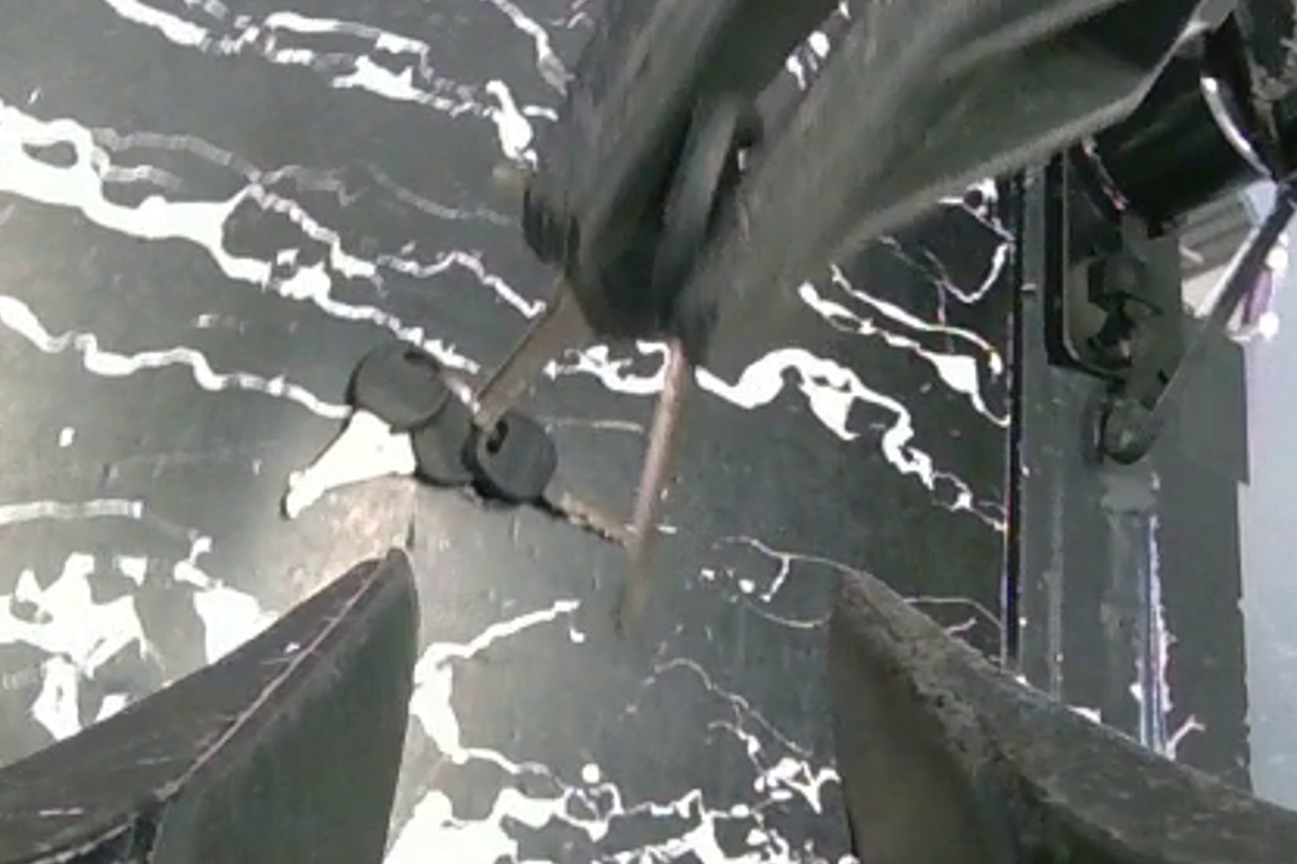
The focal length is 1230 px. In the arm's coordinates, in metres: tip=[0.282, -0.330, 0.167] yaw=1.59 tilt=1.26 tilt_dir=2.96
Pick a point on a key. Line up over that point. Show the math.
Key: pixel (372, 453)
Going straight down, the gripper lands at: (259, 718)
Gap right in the picture ~ 0.020 m
Gap up in the picture ~ 0.065 m
Picture right, in the arm's axes = (cos(yaw), sin(yaw)) = (cos(1.59), sin(1.59)) = (-0.019, 1.000)
Picture up, in the arm's axes = (-sin(yaw), cos(yaw)) = (-1.000, -0.019)
Move = gap right * picture right + gap up * picture up = 0.020 * (-0.019, 1.000) + 0.065 * (-1.000, -0.019) = (-0.065, 0.019) m
Target = tip + move = (0.282, -0.330) + (-0.065, 0.019) = (0.217, -0.311) m
Length of the move = sqrt((-0.065)**2 + 0.019**2) = 0.068 m
Already lined up (within 0.02 m)? 0.068 >= 0.02, so no
